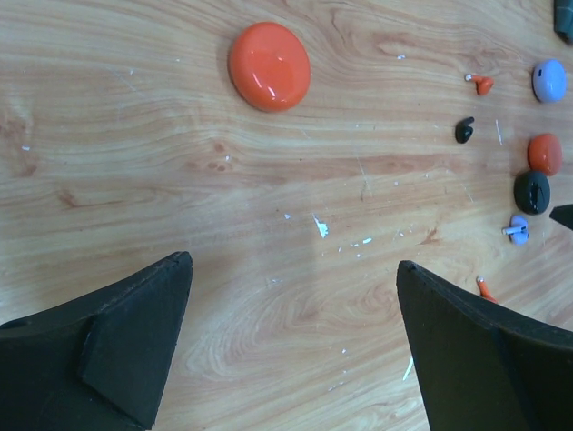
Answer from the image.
Q: Can you tell if the lone orange puck at (270, 65) is more than 80 mm away from the camera? Yes or no?
A: Yes.
Q: How far does pixel (538, 220) lie from the point of view of this shot?
A: About 406 mm.
Q: Can you tell me whether pixel (83, 307) or pixel (169, 237) is closer to the camera?
A: Pixel (83, 307).
Q: What's the camera's distance to pixel (295, 369)?
A: About 221 mm.
